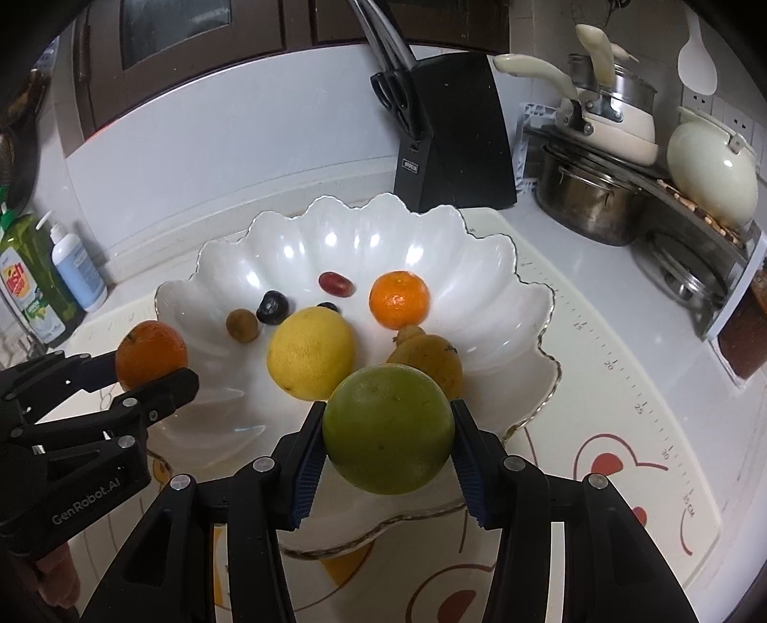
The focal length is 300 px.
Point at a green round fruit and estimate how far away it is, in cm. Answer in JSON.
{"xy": [387, 420], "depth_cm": 8.6}
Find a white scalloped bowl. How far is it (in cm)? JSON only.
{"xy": [493, 317], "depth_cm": 20.0}
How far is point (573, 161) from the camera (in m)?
0.302
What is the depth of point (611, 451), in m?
0.155
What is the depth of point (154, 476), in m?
0.152
